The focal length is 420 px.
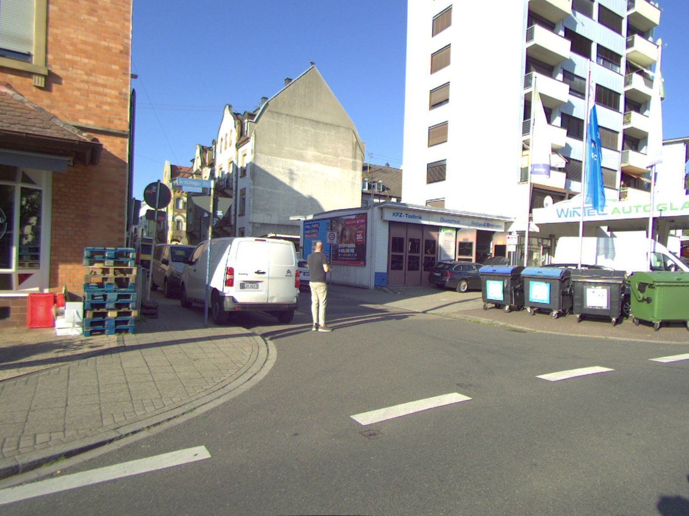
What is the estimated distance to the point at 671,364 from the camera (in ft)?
21.8

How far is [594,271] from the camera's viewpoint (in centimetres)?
1173

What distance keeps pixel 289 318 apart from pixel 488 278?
7.33 meters

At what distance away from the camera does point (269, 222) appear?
38.9 metres

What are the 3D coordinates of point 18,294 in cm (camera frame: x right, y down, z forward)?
(-593, 64, 750)

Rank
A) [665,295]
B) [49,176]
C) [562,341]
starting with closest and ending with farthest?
[49,176] < [562,341] < [665,295]

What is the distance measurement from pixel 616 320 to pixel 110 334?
1243 cm

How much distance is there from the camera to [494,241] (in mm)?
25958

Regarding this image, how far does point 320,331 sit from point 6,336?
215 inches

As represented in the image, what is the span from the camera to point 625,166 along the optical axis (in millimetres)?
32317

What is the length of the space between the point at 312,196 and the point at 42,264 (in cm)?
3413

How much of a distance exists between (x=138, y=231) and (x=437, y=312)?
65.0 ft

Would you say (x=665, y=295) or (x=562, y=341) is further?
(x=665, y=295)

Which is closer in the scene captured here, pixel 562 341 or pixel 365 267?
pixel 562 341

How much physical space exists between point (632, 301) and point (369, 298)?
28.5 feet

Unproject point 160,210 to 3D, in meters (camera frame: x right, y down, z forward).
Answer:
(-4.23, -1.04, 9.60)

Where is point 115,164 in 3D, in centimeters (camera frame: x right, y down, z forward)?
(-460, -180, 837)

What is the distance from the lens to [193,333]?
759 cm

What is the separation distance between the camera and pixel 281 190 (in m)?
39.5

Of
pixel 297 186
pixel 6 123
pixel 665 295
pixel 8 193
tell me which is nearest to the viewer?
pixel 6 123

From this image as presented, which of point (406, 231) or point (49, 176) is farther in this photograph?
point (406, 231)

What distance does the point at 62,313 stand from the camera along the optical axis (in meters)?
6.87

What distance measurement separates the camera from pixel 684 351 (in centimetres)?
785
